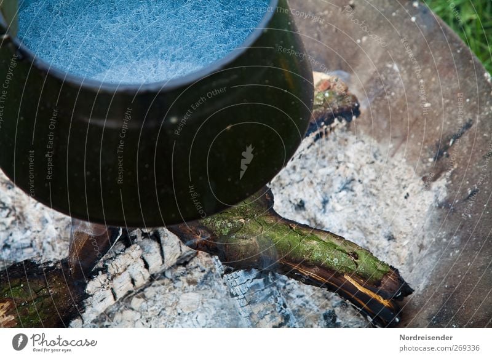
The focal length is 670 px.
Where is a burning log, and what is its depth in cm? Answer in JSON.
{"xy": [299, 256], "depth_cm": 76.2}
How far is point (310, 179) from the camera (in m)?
0.752
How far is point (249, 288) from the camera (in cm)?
76.8
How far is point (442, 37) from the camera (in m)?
0.753
